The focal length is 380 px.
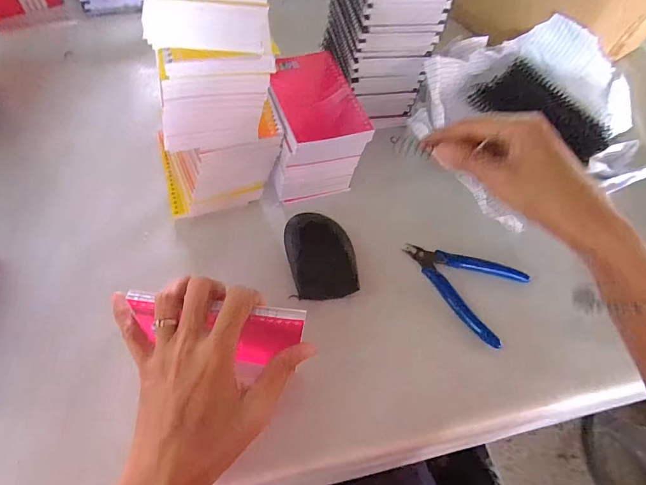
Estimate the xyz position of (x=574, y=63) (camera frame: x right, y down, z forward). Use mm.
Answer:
(316, -226, 507)

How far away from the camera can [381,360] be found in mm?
346

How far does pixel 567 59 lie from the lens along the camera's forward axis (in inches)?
20.05

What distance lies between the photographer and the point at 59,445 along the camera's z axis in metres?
0.283

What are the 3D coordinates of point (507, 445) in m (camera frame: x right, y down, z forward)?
(0.482, 0.535, 1.044)

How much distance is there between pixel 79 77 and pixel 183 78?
1.079 ft

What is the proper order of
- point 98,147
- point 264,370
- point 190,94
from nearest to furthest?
point 264,370 < point 190,94 < point 98,147

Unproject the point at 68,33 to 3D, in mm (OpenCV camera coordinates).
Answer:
(-336, -276, 484)

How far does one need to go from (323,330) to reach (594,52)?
47.3 centimetres

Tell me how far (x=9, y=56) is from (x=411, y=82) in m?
0.489

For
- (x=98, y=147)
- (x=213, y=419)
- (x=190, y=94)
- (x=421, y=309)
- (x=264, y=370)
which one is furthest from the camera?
(x=98, y=147)

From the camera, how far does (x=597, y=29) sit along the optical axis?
48.8 centimetres

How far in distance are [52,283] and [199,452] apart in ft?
0.744

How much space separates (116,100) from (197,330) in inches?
15.23

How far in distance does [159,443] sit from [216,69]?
25.5 centimetres

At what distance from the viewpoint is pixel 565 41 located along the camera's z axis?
1.641 ft

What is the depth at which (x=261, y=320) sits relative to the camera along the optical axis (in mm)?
273

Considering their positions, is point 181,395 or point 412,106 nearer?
point 181,395

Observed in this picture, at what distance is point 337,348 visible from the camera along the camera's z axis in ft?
1.126

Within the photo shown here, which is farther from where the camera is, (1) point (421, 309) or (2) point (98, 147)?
(2) point (98, 147)

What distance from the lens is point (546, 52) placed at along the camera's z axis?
519 mm

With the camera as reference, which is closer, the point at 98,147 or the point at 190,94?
the point at 190,94

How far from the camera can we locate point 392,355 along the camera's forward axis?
0.348 metres
